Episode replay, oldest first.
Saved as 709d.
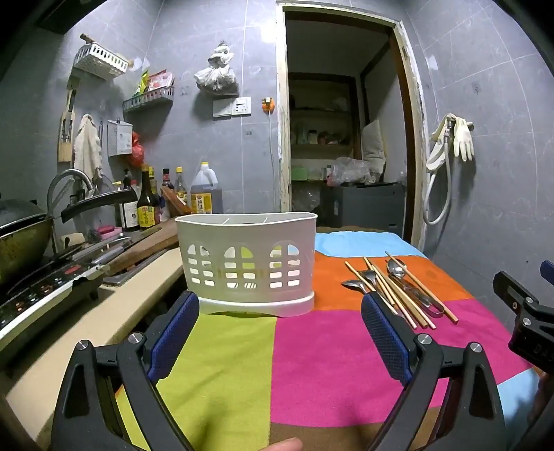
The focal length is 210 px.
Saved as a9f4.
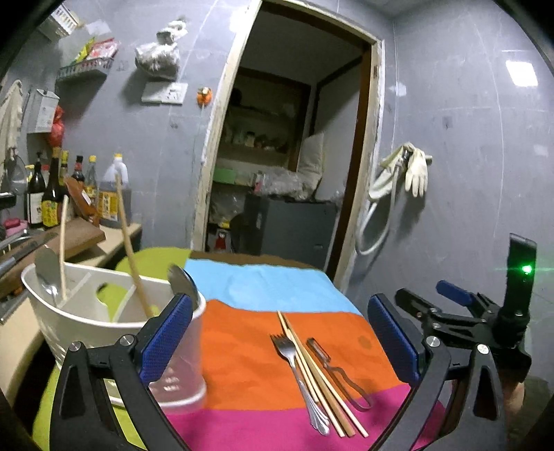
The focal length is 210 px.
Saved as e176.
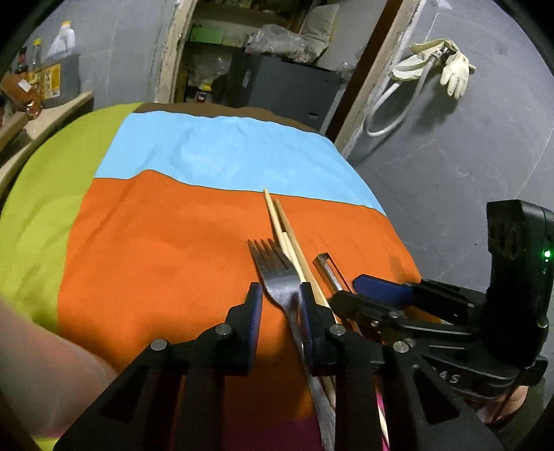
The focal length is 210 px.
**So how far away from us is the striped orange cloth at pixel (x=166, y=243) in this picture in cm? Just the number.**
13.5

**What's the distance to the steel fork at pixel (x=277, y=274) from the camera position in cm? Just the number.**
14.1

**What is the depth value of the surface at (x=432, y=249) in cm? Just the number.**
60.2

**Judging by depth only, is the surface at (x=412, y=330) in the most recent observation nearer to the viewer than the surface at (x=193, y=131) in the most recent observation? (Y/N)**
Y

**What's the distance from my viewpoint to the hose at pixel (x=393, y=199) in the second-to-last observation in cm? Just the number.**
81.5

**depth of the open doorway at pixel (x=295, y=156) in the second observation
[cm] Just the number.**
200.5

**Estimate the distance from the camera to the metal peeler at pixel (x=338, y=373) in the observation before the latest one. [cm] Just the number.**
23.2

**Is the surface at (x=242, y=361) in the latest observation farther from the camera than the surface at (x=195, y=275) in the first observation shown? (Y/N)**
N

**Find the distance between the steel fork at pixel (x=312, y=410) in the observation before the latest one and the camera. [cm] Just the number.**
17.1

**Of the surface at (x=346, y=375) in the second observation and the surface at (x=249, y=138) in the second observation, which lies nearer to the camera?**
surface at (x=346, y=375) in the second observation

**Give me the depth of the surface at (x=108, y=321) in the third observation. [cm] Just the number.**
8.9

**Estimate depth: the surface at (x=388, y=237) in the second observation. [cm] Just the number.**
92.5

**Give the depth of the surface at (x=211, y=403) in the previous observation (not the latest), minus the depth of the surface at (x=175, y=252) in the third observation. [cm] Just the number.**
2.8

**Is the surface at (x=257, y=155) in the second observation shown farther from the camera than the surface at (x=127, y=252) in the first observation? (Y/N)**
Y

